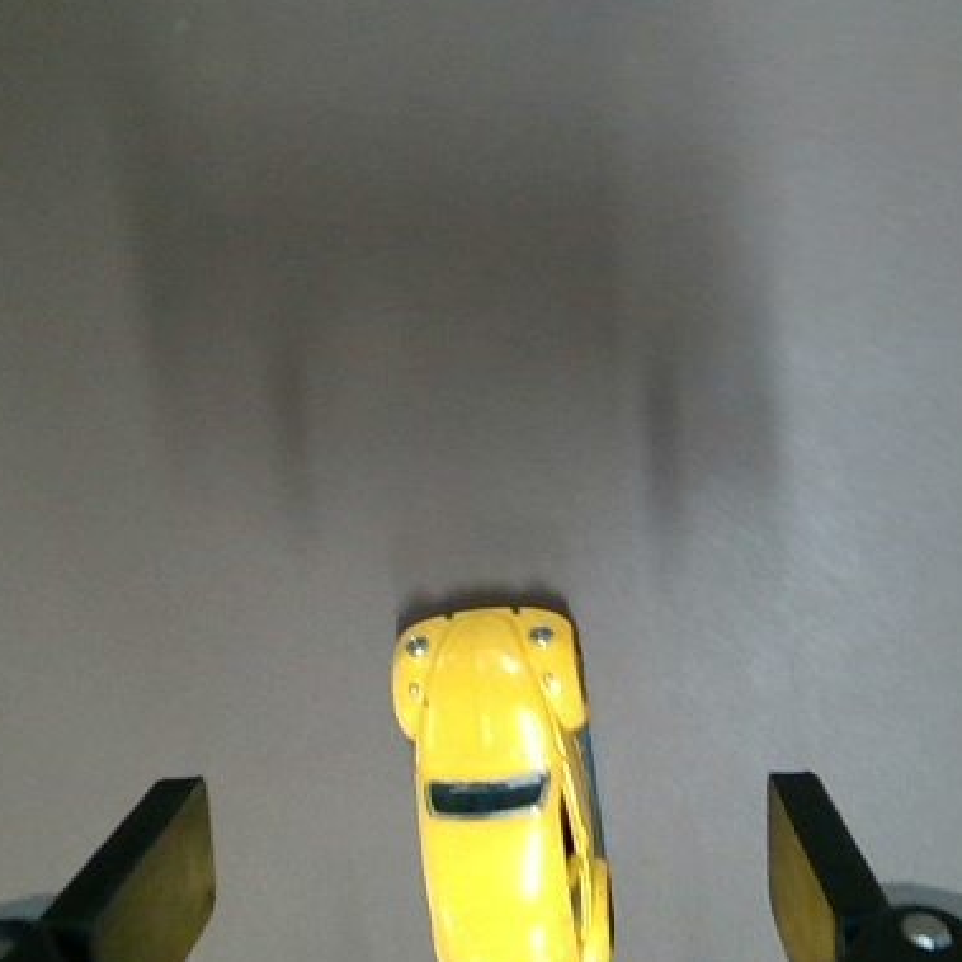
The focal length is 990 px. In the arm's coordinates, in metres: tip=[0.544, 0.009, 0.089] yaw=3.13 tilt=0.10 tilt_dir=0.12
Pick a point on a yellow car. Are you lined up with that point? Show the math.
Yellow car: pixel (486, 676)
Going straight down, the gripper lands at: (534, 659)
Offset right in the image ≈ -0.011 m
Offset up in the image ≈ -0.002 m
Image right, in the arm's axes = (cos(yaw), sin(yaw)) = (cos(3.13), sin(3.13)) = (-1.000, 0.012)
Image up, in the arm's axes = (-sin(yaw), cos(yaw)) = (-0.012, -1.000)
Move = offset right · image right + offset up · image up = -0.011 · (-1.000, 0.012) + (-0.002) · (-0.012, -1.000) = (0.011, 0.002) m
Target = tip + move = (0.544, 0.009) + (0.011, 0.002) = (0.555, 0.011) m
Distance to move = √(0.011² + 0.002²) = 0.011 m
Lined up (within 0.02 m)? 0.011 < 0.02, so yes
